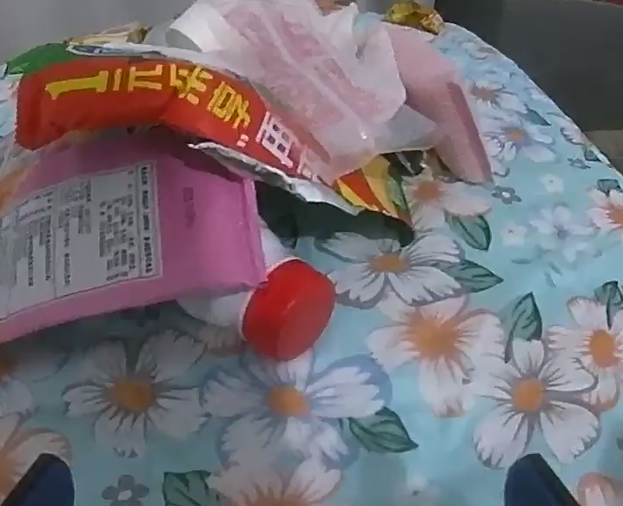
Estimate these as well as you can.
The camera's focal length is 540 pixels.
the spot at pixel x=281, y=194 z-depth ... 29.6 cm
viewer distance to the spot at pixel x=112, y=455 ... 18.3 cm
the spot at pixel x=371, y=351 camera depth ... 22.1 cm
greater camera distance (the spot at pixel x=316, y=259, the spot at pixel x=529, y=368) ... The spot at pixel x=316, y=259
